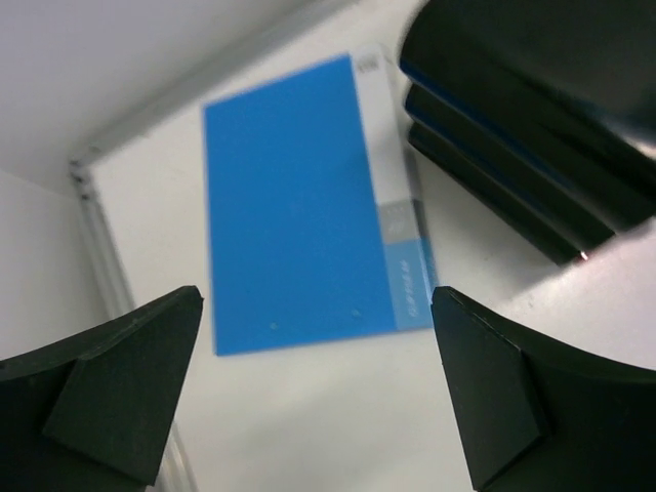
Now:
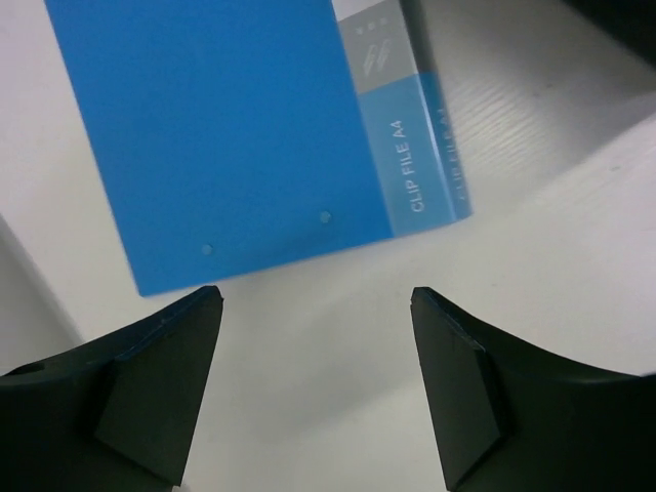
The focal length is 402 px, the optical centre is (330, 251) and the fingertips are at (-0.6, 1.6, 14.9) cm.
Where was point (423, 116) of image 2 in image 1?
[420, 261]
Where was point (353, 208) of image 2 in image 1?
[373, 309]
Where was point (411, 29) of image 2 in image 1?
[417, 215]
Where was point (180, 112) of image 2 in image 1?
[273, 240]
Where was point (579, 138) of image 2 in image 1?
[509, 285]
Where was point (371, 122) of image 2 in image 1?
[389, 260]
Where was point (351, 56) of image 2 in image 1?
[382, 224]
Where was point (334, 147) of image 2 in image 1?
[366, 271]
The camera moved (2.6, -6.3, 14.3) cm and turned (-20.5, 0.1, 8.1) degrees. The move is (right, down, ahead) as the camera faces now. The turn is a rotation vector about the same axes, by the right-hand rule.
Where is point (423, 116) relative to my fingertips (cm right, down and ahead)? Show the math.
In image 1: (420, 261)
Lens distortion: small, but the parallax is too slight for a reliable depth
Depth by eye ≈ 21.7 cm
Right of the camera = (x - centre x) × depth / focal length = (423 - 330) × 21.7 / 402 = 5.0 cm
Down from the camera = (y - centre y) × depth / focal length = (116 - 251) × 21.7 / 402 = -7.3 cm
Offset = (right, down, depth) - fingertips = (5.0, -7.3, 21.7) - (-0.6, 1.6, 14.9) = (5.6, -8.9, 6.8) cm
Would closing now pinch that exact spot? no
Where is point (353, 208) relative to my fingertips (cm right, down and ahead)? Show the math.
In image 1: (373, 309)
Lens distortion: small
With the camera's turn undone = (373, 309) rotated by (20.5, -0.1, -8.1) degrees = (370, 157)
Shift in y = 157 - 208 = -51 px
Pixels from centre = 157 - 251 = -94 px
Depth = (focal length × move down - pixels from centre × move ahead) / shift = (402 × (-6.3) - (-94) × 14.3) / (-51) = (-2532.6 - (-1344.2)) / (-51) = -1188.4 / (-51) = 23.3 cm
Right of the camera = (x - centre x) × depth / focal length = (353 - 330) × 23.3 / 402 = 1.3 cm
Down from the camera = (y - centre y) × depth / focal length = (208 - 251) × 23.3 / 402 = -2.5 cm
Offset = (right, down, depth) - fingertips = (1.3, -2.5, 23.3) - (-0.6, 1.6, 14.9) = (1.9, -4.1, 8.4) cm
Would closing now pinch that exact spot? no
